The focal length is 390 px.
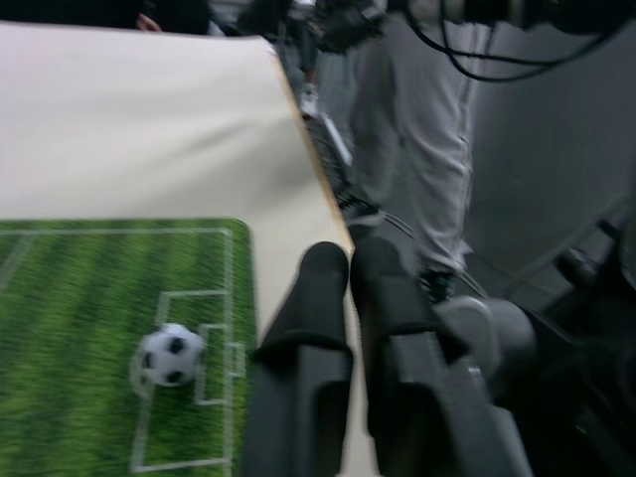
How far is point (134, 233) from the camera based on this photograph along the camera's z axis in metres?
0.221

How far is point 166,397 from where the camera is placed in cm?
14.7

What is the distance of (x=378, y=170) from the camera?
1.108 m

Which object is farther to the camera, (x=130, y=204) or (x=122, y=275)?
(x=130, y=204)

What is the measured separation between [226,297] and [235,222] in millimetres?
61

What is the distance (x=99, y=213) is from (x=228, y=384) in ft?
0.476

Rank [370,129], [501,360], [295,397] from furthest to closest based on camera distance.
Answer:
1. [370,129]
2. [501,360]
3. [295,397]

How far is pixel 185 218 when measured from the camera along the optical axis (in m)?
0.236

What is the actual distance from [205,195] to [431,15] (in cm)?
28.3

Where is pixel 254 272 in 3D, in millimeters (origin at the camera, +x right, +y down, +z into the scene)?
(-33, 17, 203)

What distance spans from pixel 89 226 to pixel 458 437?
229 mm

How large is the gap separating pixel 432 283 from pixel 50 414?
0.926 metres

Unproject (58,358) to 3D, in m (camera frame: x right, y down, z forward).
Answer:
(-0.105, 0.048, 0.156)

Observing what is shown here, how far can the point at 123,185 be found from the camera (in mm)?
259

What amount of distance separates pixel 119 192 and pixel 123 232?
45 millimetres

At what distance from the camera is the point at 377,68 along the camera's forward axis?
3.148 ft

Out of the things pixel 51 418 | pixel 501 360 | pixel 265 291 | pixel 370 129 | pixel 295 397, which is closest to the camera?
pixel 295 397

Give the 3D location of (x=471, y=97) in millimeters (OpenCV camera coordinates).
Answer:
(332, -309, 843)

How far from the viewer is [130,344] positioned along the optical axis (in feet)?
0.538

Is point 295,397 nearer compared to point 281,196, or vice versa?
point 295,397

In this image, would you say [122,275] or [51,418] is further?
[122,275]

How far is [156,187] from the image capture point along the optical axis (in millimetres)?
261

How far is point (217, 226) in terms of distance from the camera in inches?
9.11
